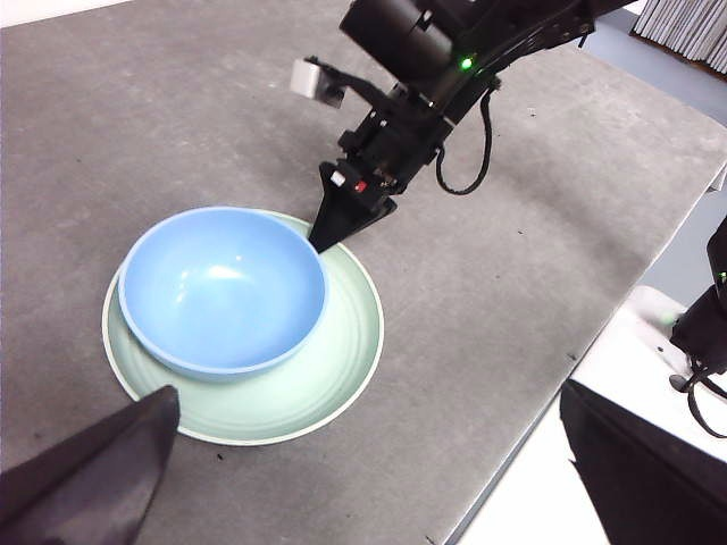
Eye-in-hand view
Input: I need to line up with the bowl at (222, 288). How far sideways, in mm? A rough figure will do. Say it as you would aloud.
Output: Left by one hundred twenty-seven millimetres
Input: I need to line up with the plate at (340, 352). How far sideways, in mm? A rough figure will do. Say it as you would aloud.
Output: Left by twenty-eight millimetres
Input: What forward advance puts the fingertips level with the plate, in mm? A rough figure will do. Say it as you would aloud.
Output: Two hundred seventy-four millimetres
